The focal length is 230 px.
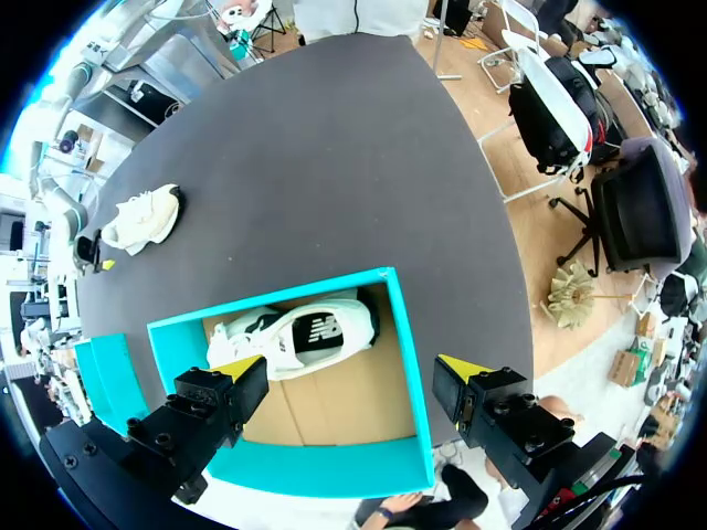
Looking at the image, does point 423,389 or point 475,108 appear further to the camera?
point 475,108

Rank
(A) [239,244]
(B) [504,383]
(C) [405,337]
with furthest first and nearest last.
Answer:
(A) [239,244]
(C) [405,337]
(B) [504,383]

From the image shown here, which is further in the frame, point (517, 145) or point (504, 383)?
point (517, 145)

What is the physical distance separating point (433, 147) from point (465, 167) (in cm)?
6.6

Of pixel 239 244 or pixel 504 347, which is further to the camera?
pixel 239 244

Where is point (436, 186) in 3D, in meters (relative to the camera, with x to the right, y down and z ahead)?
(0.141, -0.139, 0.350)

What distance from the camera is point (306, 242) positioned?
0.371 metres

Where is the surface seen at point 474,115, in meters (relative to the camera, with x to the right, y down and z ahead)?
(0.750, -0.947, 1.047)

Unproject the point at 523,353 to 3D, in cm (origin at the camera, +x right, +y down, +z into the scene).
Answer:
(30.7, 14.9, 31.6)

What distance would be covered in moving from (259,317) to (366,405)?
0.223 meters

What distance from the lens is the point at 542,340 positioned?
946mm

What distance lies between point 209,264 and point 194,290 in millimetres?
68

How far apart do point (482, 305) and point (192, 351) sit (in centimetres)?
50.9

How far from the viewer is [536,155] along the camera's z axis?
0.624 metres

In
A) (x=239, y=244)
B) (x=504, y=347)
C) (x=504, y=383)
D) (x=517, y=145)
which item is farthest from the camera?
(x=517, y=145)

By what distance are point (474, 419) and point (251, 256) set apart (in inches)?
15.57

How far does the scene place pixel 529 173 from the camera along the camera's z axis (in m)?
0.997

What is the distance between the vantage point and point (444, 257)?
0.343 meters

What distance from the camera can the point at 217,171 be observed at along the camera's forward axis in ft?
1.333

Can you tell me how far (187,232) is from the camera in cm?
40.8

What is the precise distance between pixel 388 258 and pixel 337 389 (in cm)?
22.6

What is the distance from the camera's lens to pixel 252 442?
1.179ft

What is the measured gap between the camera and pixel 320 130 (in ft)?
1.249
